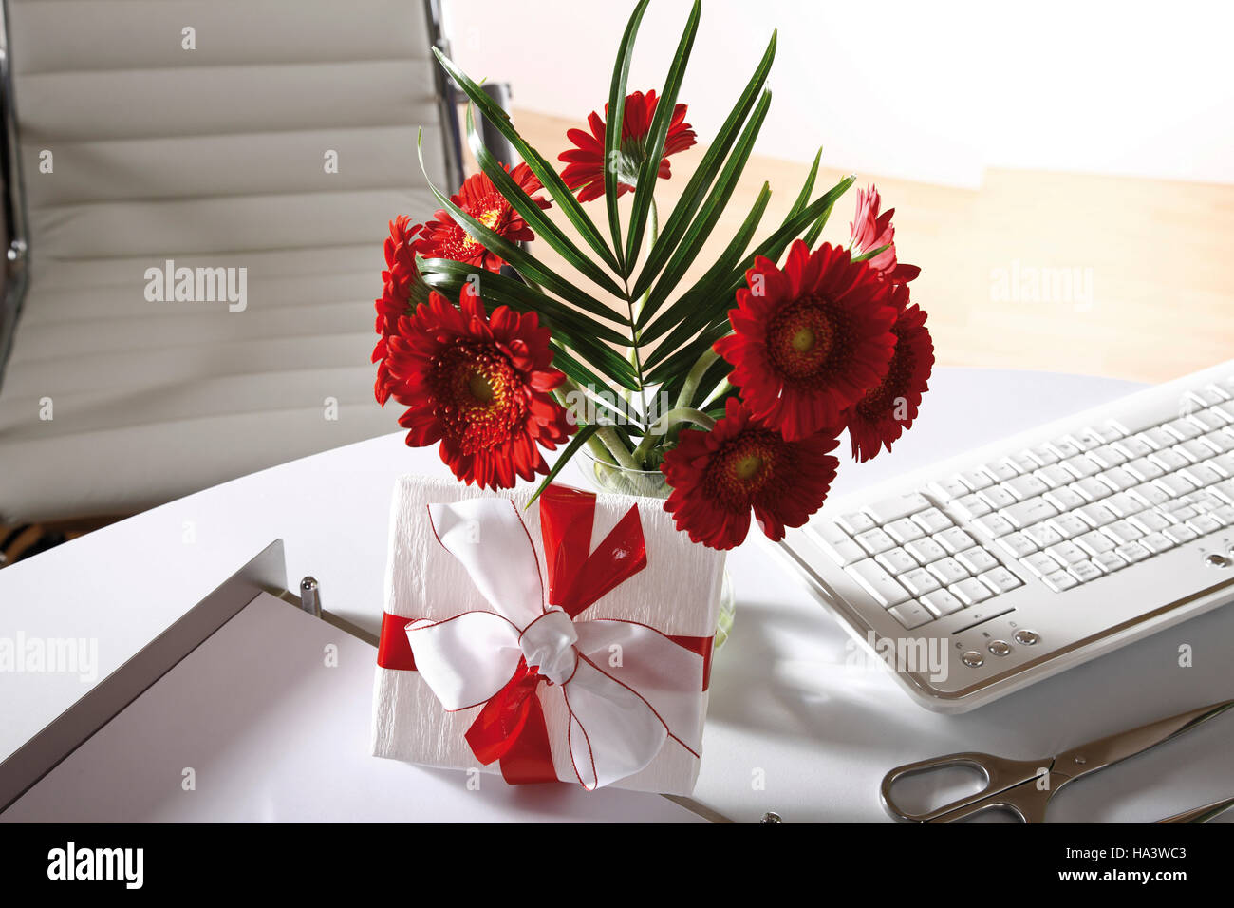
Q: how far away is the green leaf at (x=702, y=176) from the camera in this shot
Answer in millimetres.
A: Somewhere near 891 mm.
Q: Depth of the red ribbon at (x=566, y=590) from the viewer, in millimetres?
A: Depth: 918 mm.
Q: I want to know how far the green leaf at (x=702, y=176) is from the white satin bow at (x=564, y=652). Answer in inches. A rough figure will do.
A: It's about 10 in.
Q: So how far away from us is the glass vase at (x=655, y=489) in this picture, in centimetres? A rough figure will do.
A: Roughly 93 cm from the viewpoint.
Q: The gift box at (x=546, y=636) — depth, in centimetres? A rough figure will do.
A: It's roughly 90 cm from the lens.
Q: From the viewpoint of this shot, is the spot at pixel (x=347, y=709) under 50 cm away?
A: no
